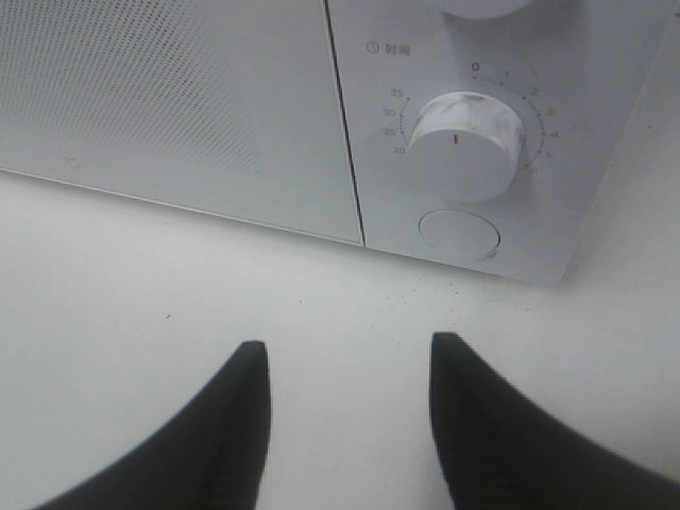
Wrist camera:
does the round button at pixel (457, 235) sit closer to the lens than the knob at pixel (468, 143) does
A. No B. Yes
A
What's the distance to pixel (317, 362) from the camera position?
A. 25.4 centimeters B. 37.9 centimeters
A
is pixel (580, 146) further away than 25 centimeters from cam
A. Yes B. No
B
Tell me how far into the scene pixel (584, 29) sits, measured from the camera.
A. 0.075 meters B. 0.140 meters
B
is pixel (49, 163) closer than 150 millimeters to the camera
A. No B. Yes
A
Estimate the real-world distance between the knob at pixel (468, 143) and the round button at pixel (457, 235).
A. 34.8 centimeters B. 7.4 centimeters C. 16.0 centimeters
B
